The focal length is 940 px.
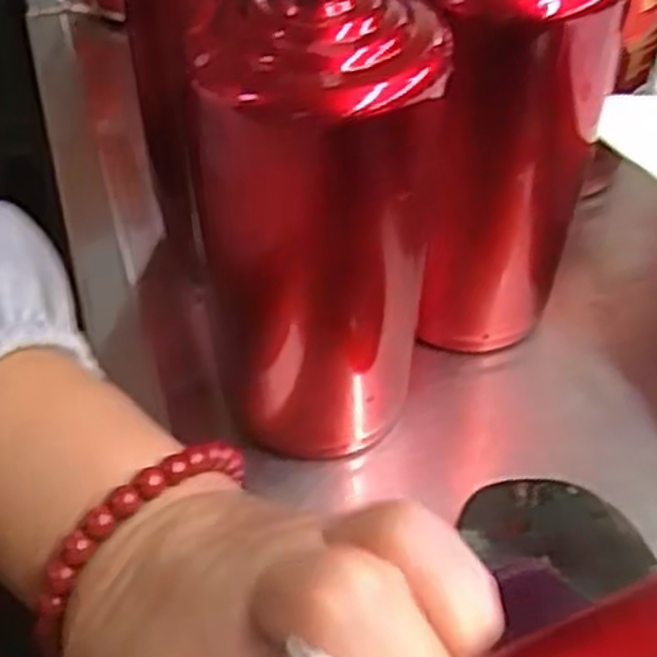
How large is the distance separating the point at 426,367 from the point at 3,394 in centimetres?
19.9

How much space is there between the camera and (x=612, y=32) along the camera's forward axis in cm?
31.5

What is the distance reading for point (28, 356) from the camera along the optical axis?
0.883ft

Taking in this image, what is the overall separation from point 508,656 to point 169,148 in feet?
0.922

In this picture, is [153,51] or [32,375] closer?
[32,375]

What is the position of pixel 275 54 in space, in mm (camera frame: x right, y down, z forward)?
(-15, -77, 257)

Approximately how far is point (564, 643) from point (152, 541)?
0.096m

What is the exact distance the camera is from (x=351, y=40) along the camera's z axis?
0.850ft

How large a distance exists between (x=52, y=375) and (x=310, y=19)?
4.88 inches

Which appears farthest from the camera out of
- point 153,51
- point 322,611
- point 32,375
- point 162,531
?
point 153,51

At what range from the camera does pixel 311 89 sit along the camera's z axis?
0.255m

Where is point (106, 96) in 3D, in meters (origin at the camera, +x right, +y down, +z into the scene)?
(-0.178, -0.185, 0.727)

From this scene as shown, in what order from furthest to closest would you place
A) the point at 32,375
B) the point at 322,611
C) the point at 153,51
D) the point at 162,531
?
the point at 153,51 → the point at 32,375 → the point at 162,531 → the point at 322,611

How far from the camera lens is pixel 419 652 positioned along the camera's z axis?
0.548 ft

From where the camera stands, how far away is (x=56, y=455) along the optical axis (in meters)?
0.256

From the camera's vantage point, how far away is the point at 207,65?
26.0cm

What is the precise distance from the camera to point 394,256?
38.1 cm

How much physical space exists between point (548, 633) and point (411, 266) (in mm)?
185

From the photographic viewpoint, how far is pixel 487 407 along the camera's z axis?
0.411m

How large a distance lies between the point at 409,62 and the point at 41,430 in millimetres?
144

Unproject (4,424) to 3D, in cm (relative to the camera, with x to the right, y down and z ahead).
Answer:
(-8.7, 2.5, 25.6)

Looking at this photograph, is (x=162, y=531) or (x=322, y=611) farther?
(x=162, y=531)

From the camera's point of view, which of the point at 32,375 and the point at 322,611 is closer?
the point at 322,611
